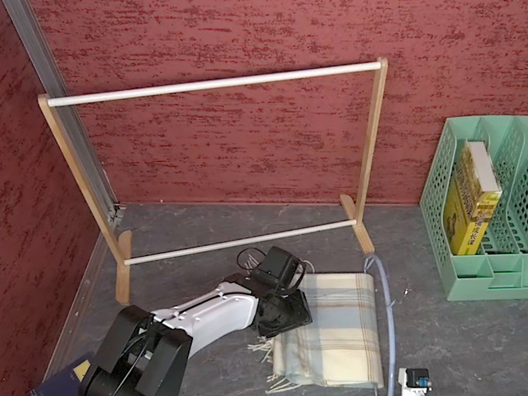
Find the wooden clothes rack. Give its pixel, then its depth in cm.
(126, 262), 108.2 cm
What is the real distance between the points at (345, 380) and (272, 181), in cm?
57.1
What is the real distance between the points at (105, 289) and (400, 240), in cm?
73.0
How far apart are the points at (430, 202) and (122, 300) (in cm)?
78.6
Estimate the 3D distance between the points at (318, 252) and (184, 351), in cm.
67.3
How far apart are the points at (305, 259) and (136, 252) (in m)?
0.42
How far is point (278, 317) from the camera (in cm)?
81.1
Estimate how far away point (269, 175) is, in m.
1.20
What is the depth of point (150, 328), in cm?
53.5
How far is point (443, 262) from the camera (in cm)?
108.3
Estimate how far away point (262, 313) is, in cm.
70.6
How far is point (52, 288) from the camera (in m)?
1.00
